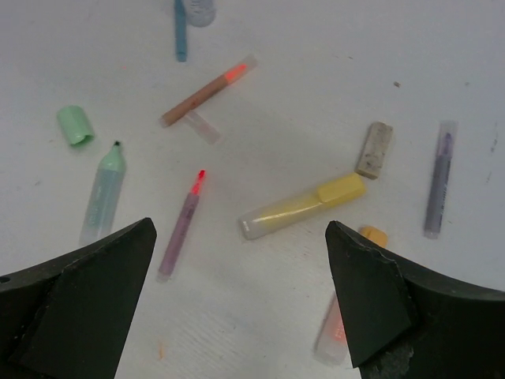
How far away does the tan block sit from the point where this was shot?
About 293 millimetres
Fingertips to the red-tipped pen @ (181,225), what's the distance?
About 144 millimetres
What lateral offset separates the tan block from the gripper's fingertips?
121 millimetres to the right
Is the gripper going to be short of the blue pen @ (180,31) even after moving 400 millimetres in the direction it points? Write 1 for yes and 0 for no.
0
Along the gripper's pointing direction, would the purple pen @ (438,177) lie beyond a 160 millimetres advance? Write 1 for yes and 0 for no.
0
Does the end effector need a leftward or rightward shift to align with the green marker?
Left
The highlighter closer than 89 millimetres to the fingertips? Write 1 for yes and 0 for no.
0
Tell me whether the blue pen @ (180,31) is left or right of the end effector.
Left
